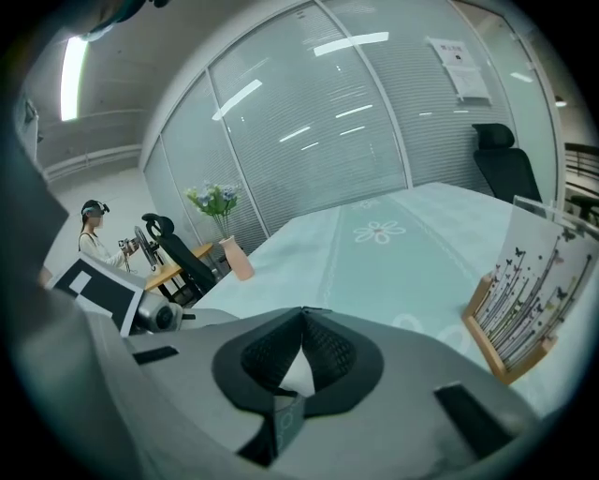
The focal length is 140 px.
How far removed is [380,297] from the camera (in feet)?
0.626

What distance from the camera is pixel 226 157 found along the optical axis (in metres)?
1.004

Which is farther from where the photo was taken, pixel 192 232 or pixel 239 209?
pixel 192 232

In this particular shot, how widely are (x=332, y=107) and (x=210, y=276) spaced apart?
129.9cm

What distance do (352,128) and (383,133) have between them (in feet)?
0.591

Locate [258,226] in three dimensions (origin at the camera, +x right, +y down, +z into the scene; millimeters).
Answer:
(-358, -89, 1189)

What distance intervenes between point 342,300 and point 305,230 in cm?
44.8

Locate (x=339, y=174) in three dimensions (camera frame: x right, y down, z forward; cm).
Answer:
(24.2, -38.2, 81.3)

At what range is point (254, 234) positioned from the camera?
1.250m

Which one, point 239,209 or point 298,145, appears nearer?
point 298,145

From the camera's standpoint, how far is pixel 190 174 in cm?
121.2

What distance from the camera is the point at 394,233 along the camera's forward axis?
0.339 m

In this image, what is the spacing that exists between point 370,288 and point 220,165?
1.359 meters

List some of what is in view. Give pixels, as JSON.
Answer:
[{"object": "seated person", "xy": [93, 234]}, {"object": "office chair", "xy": [178, 248]}]

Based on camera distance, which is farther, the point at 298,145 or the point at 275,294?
the point at 298,145

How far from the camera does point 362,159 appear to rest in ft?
2.396

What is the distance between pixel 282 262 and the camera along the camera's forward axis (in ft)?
1.405

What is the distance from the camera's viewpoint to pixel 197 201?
32.8 cm
